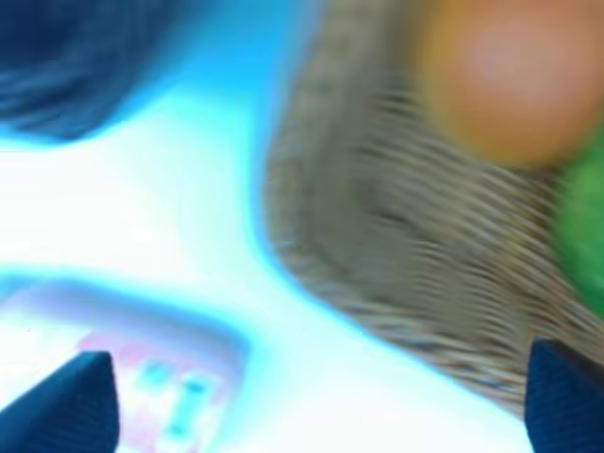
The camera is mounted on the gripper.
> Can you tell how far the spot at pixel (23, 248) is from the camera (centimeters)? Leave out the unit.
22.9
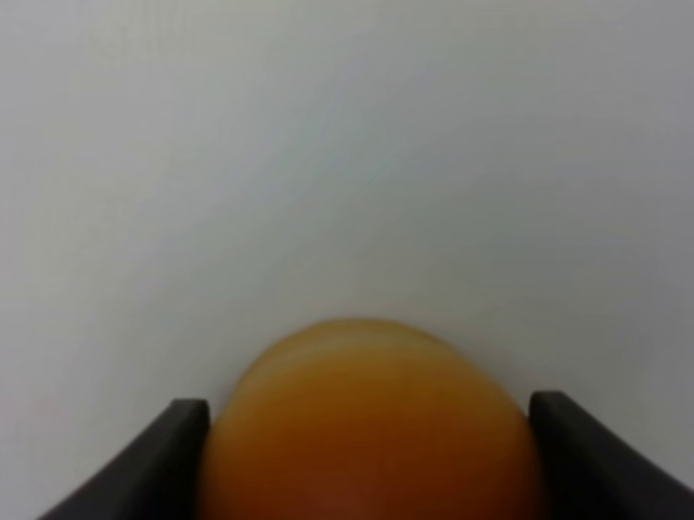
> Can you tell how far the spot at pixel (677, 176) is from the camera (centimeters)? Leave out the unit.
13.1
